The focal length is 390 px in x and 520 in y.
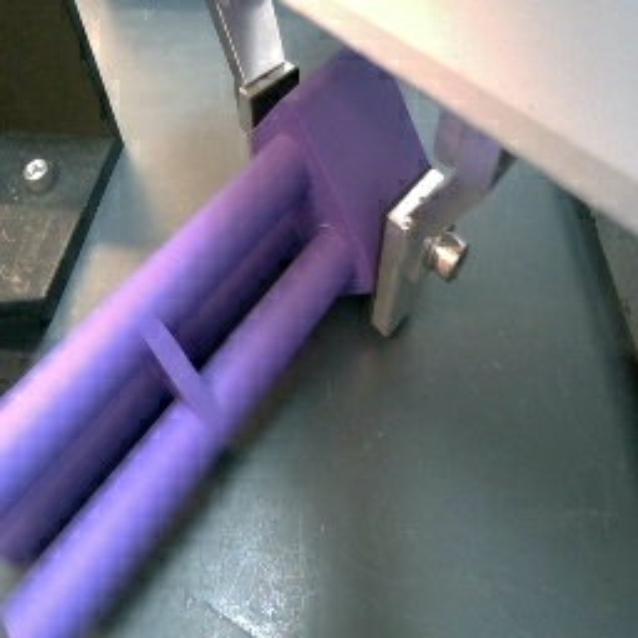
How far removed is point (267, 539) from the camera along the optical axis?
0.361 ft

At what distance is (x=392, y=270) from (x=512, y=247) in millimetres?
68

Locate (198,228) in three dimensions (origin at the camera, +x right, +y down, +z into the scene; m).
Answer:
(-0.032, -0.019, 0.108)

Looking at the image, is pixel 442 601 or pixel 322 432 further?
pixel 322 432

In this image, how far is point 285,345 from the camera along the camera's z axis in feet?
0.391

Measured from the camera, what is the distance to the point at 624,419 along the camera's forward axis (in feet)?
0.411

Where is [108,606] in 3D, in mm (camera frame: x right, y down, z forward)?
(-54, 58, 102)

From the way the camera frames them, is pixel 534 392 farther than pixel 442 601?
Yes

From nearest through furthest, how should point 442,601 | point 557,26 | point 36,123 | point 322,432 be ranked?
point 557,26, point 442,601, point 322,432, point 36,123

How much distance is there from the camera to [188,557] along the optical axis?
108 mm

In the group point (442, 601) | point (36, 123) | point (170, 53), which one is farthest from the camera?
point (170, 53)

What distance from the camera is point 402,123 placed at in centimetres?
14.0

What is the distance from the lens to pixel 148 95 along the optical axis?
20.7cm

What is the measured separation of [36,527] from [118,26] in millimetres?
230

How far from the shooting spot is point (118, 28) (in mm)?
239

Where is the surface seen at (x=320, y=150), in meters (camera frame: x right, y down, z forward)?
(0.003, -0.039, 0.121)

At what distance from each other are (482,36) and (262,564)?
105 mm

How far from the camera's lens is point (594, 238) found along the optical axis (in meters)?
0.160

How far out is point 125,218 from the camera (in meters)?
0.166

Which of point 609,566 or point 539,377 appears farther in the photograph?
point 539,377

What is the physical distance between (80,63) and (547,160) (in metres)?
0.174

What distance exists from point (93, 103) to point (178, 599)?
0.155 m

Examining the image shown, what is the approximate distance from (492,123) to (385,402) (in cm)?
7.8
